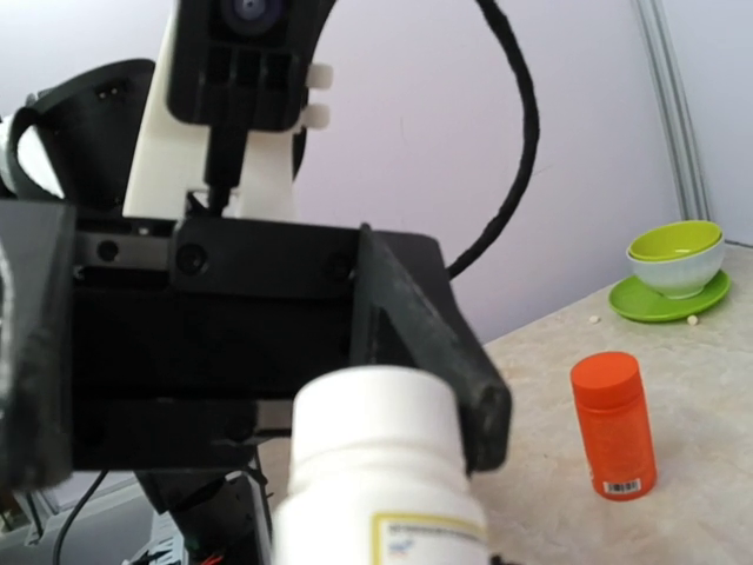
The white bottle near 378,489 from the orange bottle near 607,387, distance?
A: 63.0 cm
B: 36.1 cm
=> B
Let me know whether the orange bottle near 607,387 exceeds 8 cm in width.
A: Yes
B: No
=> B
Guess how far the white bottle near 378,489 is from the lens.
A: 16.6 cm
B: 3.7 cm
C: 7.8 cm
D: 1.7 cm
=> C
